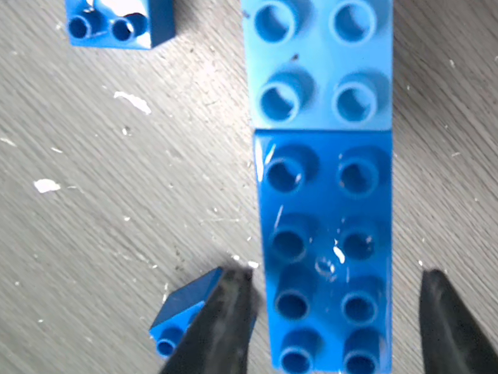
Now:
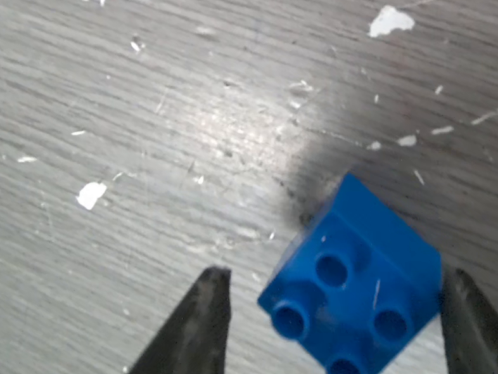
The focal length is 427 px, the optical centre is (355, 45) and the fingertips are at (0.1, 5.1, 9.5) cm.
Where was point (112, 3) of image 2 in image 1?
[123, 102]
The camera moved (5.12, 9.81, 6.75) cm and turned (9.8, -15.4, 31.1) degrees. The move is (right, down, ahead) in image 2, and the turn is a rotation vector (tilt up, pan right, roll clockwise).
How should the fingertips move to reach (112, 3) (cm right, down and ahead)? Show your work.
Match in image 1: (123, 102)
Lens distortion: small
Corrected for the turn = (123, 102) rotated by (-9.8, 15.4, -31.1) degrees = (320, 248)
Disparity in y = 248 − 3 = 245 px
Pixels from centre = 248 − 45 = 203 px
Depth = (focal length × move down − pixels from centre × move ahead) ÷ disparity = (427 × 9.81 − 203 × 6.75) ÷ 245 = (4188.87 − 1370.25) ÷ 245 = 2818.62 ÷ 245 = 11.5 cm
Right of the camera = (x − centre x) × depth ÷ focal length = (112 − 355) × 11.5 ÷ 427 = -6.5 cm
Down from the camera = (y − centre y) × depth ÷ focal length = (3 − 45) × 11.5 ÷ 427 = -1.1 cm
From the fingertips = (right, down, depth) − fingertips = (-6.5, -1.1, 11.5) − (0.1, 5.1, 9.5) = (-6.6, -6.2, 2.0) cm
Would the fingertips close on that exact spot? no
